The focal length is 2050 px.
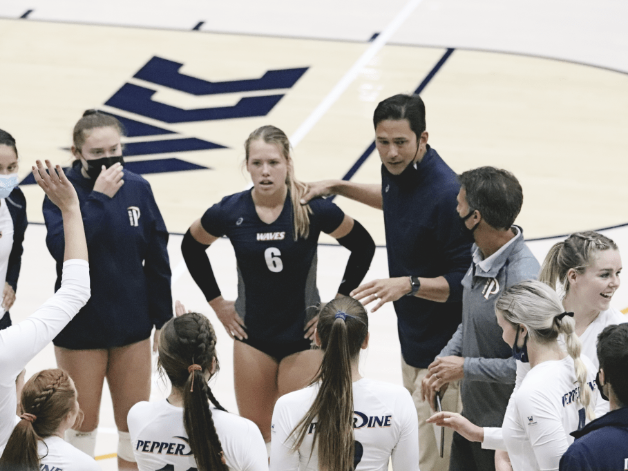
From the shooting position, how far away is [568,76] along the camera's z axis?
26.0 m

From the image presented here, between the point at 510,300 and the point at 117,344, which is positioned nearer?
the point at 510,300

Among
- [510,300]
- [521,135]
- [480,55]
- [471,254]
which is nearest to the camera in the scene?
[510,300]

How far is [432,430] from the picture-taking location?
11.4 m

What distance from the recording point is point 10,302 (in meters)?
12.8

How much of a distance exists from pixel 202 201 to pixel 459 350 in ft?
33.7

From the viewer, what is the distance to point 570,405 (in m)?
8.19

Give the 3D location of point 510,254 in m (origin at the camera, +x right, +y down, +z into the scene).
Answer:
(0.93, 0.09, 9.71)

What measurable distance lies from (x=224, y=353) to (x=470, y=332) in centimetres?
571

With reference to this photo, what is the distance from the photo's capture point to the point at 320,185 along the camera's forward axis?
37.4 ft

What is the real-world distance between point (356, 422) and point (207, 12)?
23.2 meters

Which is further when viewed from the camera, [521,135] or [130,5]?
[130,5]

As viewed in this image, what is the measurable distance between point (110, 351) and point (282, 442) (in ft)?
12.4

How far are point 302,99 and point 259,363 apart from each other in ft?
45.2

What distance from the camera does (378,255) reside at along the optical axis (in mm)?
18154

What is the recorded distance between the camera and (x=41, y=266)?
1781 cm

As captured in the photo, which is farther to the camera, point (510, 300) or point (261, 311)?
point (261, 311)

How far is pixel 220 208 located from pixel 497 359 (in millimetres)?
2609

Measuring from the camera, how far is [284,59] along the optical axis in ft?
88.8

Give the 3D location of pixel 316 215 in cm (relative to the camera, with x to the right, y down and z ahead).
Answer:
(2, -11, 1130)

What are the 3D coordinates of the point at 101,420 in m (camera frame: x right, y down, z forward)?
(-1.41, 1.22, 13.56)

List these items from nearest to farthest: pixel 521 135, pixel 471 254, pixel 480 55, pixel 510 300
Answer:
pixel 510 300
pixel 471 254
pixel 521 135
pixel 480 55

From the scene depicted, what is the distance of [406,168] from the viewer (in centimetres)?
1112
